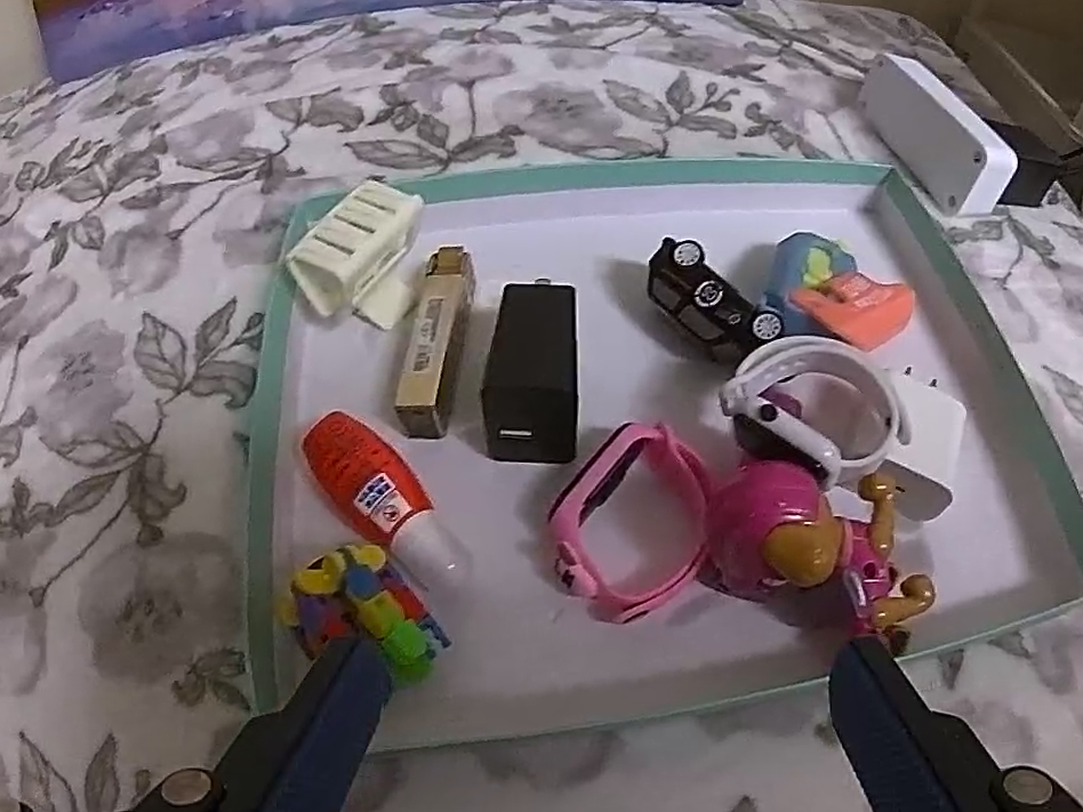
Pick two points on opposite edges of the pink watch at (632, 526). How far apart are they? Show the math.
Physical size: about 6.3 cm
Edges: (570, 593), (698, 458)
Apparent size = sqrt((698 - 570)^2 + (593 - 458)^2) = 186 px
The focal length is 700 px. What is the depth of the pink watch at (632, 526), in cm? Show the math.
Depth = focal length * physical size / apparent size = 700 * 6.3 / 186 = 23.7 cm
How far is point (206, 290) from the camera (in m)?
0.29
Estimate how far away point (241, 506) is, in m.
0.23
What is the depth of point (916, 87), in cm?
33.6
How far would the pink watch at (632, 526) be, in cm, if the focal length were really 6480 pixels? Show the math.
Depth = focal length * physical size / apparent size = 6480 * 6.3 / 186 = 219.5 cm
